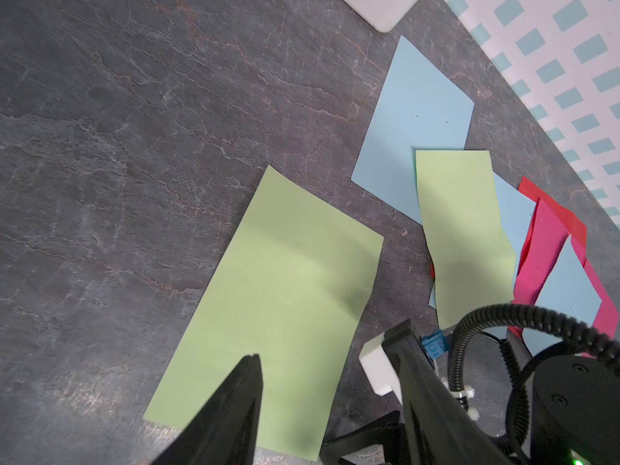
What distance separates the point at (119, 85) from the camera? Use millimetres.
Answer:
Roughly 210 millimetres from the viewpoint.
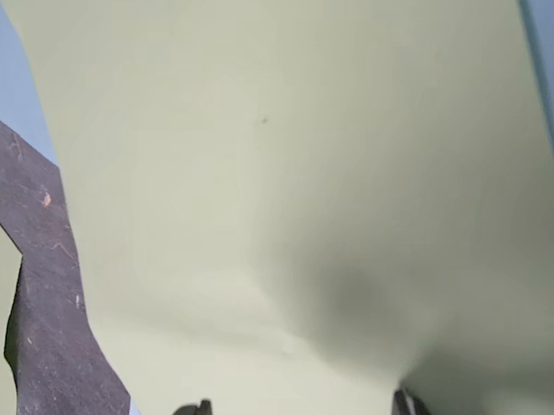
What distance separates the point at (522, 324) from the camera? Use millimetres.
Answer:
Roughly 80 millimetres from the viewpoint.
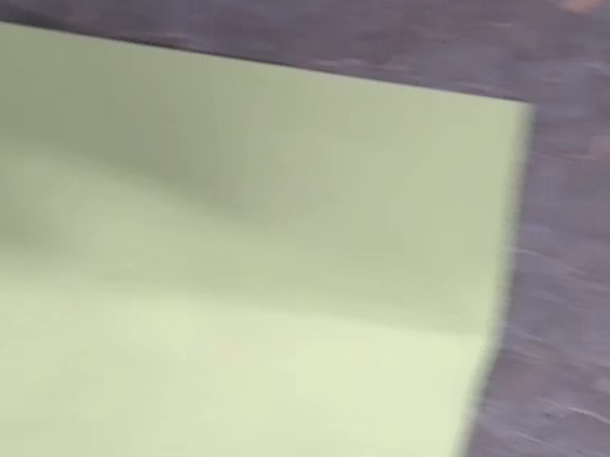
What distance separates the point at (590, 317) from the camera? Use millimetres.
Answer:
Roughly 191 millimetres from the viewpoint.
